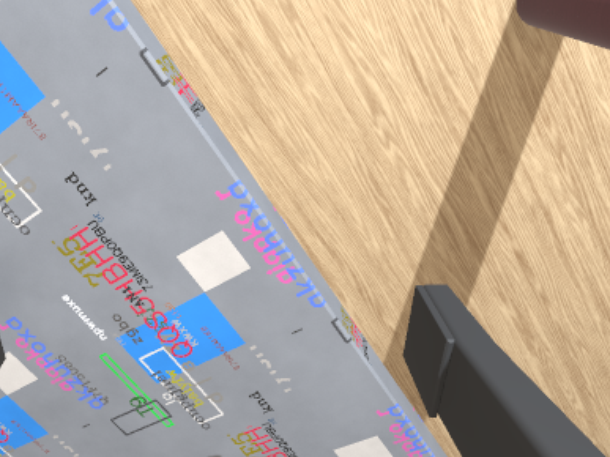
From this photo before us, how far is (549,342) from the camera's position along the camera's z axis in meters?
1.157

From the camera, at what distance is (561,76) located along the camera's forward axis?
35.79 inches

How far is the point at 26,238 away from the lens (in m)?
0.319

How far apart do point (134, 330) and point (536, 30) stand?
2.652ft

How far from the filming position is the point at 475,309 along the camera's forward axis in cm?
112.2

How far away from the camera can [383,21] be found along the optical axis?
2.846 feet

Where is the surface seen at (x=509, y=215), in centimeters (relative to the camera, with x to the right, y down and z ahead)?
(37.8, -2.3, 102.3)

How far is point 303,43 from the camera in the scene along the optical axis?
881 millimetres

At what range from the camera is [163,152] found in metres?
0.292

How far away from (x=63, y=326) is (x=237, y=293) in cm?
13.4

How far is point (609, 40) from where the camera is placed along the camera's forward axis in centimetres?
61.4

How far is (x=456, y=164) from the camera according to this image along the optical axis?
3.208ft

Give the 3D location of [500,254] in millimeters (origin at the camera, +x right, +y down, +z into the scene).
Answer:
(376, 53, 1061)

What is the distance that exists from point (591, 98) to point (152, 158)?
85.9 cm

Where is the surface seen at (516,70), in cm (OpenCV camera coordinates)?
(34.0, -25.8, 90.4)
